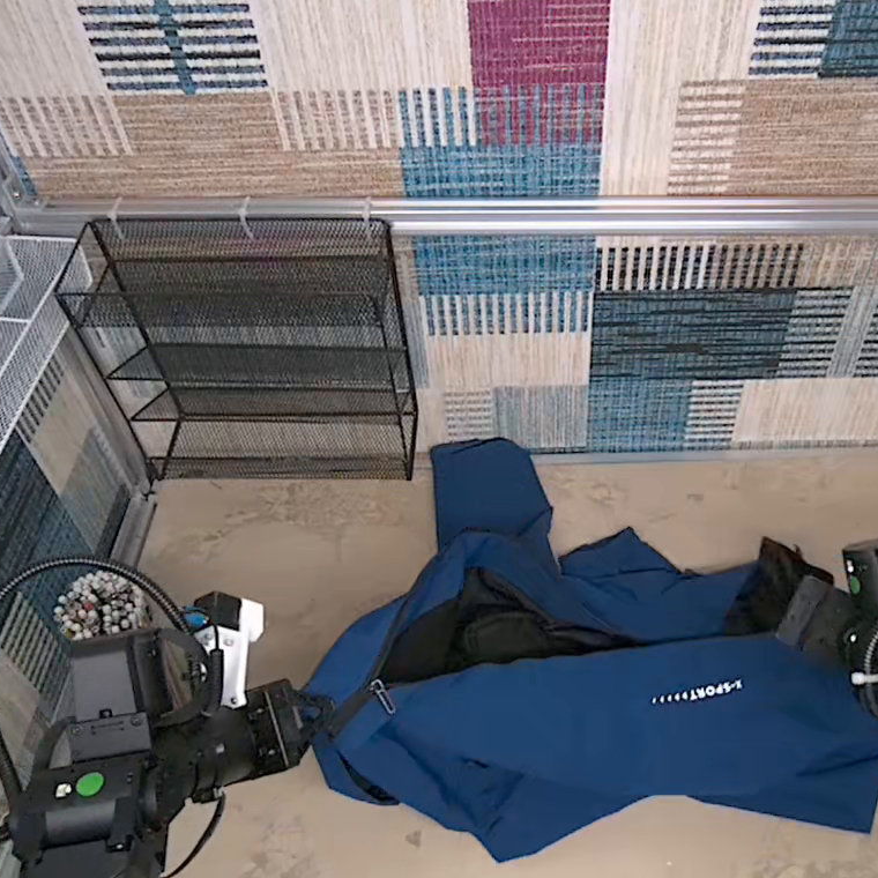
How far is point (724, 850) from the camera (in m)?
0.879
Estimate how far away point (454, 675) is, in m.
0.814
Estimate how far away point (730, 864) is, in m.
0.876
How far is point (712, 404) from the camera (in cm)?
121.0
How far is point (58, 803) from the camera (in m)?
0.512
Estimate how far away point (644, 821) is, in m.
0.902
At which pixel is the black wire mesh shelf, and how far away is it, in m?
(233, 348), 1.119 m
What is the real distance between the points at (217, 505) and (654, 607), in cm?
61.3
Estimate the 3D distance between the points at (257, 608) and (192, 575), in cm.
47.8
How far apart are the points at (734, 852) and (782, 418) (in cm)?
61.5
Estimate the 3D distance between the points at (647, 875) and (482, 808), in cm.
17.6
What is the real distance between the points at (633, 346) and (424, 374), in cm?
27.6
